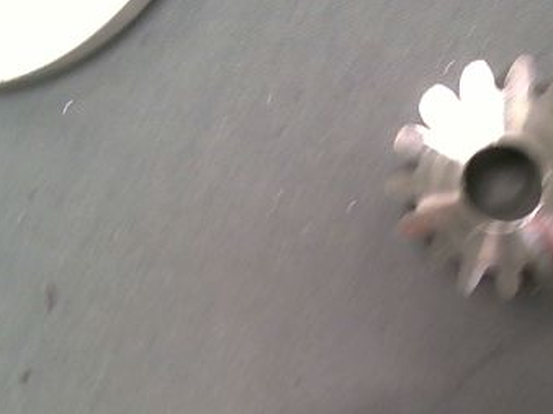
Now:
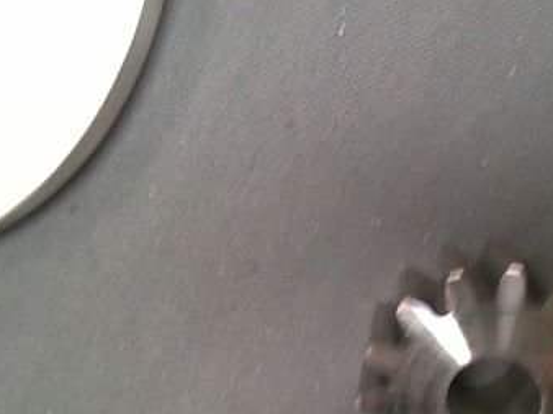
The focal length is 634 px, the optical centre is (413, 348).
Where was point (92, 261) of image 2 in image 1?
[158, 88]
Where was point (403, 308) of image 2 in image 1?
[428, 97]
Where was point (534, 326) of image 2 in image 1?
[538, 114]
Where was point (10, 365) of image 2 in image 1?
[86, 185]
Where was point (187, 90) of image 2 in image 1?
out of view
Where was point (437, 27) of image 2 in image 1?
out of view
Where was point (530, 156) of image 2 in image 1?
out of view
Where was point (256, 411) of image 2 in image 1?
[297, 229]
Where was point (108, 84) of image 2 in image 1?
out of view
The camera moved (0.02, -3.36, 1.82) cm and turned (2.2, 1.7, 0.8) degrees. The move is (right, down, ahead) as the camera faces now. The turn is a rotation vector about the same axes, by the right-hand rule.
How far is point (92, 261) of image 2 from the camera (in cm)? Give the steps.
Match in image 1: (158, 88)
Lens distortion: small
Corrected for the turn = (158, 88) rotated by (-2.2, -1.7, -0.8) degrees = (136, 117)
Parallax in y = 117 - 261 = -144 px
Pixels from centre = 117 - 348 = -231 px
Depth = (focal length * move down - pixels from centre * move ahead) / parallax = (634 * (-3.36) - (-231) * 1.82) / (-144) = (-2130.24 - (-420.42)) / (-144) = -1709.82 / (-144) = 11.9 cm
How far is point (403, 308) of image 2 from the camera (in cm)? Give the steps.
Match in image 1: (428, 97)
Lens distortion: small
Corrected for the turn = (428, 97) rotated by (-2.2, -1.7, -0.8) degrees = (406, 125)
Parallax in y = 125 - 308 = -183 px
Pixels from centre = 125 - 348 = -223 px
Depth = (focal length * move down - pixels from centre * move ahead) / parallax = (634 * (-3.36) - (-223) * 1.82) / (-183) = (-2130.24 - (-405.86)) / (-183) = -1724.38 / (-183) = 9.4 cm
